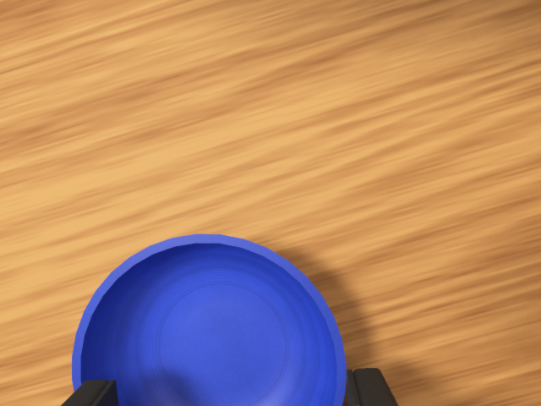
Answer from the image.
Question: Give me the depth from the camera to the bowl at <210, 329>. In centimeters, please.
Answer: About 15.6 centimeters from the camera.

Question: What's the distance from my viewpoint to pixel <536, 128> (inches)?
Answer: Looks like 5.7 inches.

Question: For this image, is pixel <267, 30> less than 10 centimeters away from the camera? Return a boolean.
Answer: False

